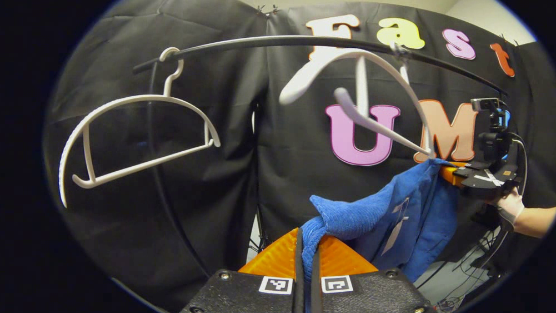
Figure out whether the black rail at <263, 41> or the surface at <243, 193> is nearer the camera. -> The black rail at <263, 41>
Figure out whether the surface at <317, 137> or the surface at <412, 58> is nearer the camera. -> The surface at <412, 58>
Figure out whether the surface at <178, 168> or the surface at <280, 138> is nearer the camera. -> The surface at <178, 168>
